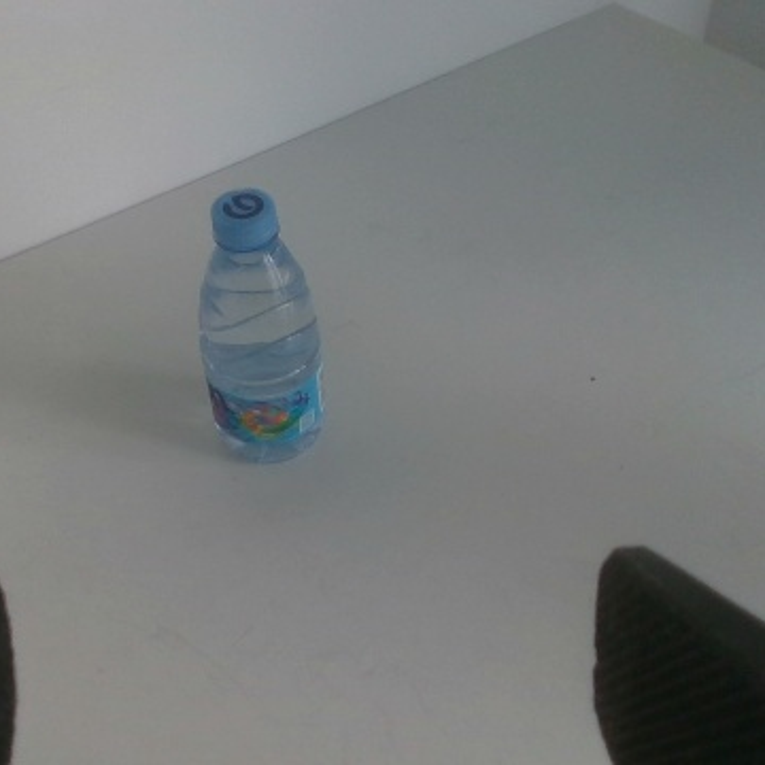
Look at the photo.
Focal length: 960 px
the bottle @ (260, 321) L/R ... left
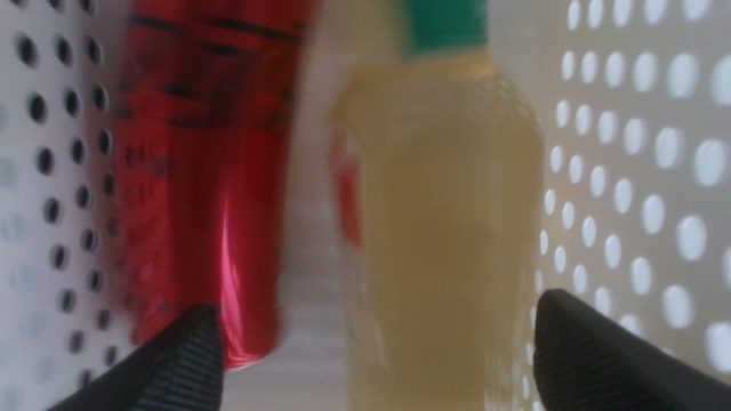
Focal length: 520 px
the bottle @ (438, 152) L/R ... right
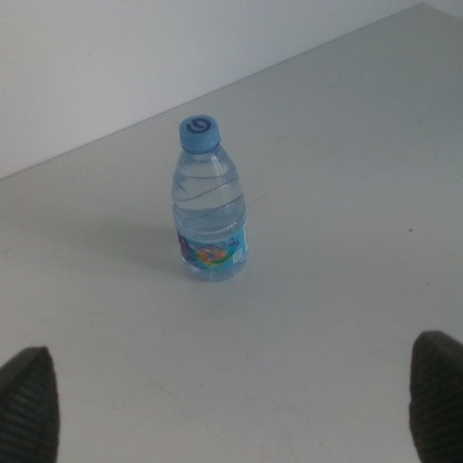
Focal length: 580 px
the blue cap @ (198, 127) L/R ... left
